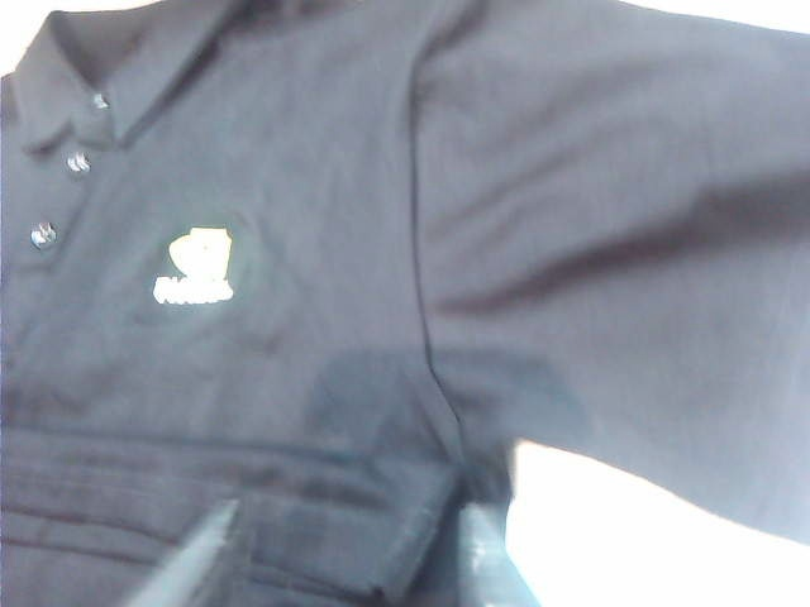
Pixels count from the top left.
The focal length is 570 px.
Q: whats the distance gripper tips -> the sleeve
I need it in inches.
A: Around 6.0 inches, I'd say.
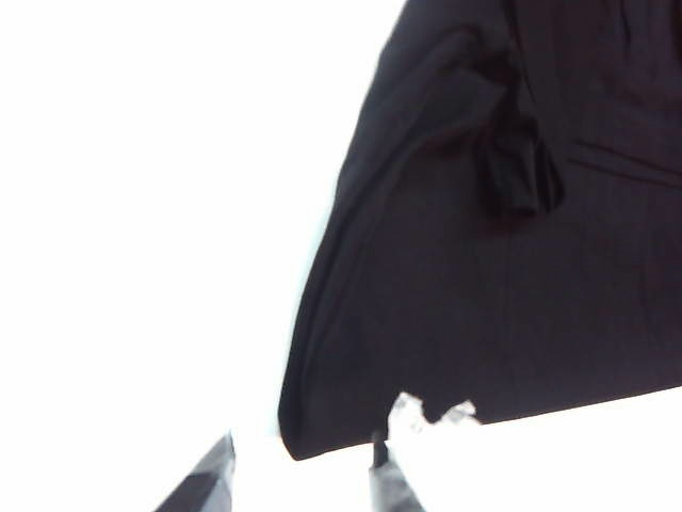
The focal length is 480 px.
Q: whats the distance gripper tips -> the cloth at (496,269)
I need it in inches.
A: Around 7.0 inches, I'd say.
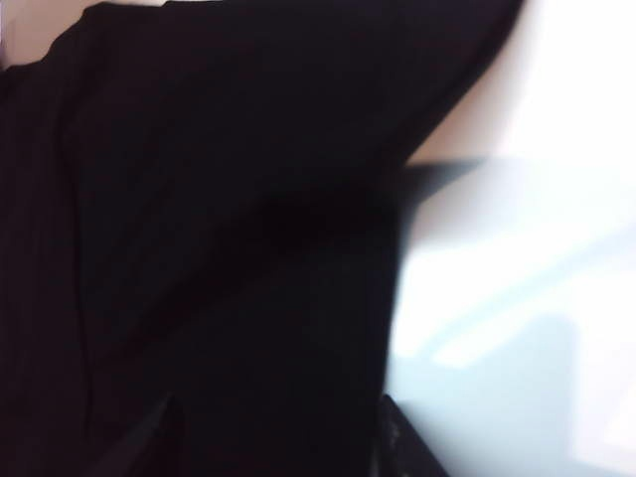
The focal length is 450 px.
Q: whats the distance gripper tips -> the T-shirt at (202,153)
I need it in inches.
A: Around 3.9 inches, I'd say.
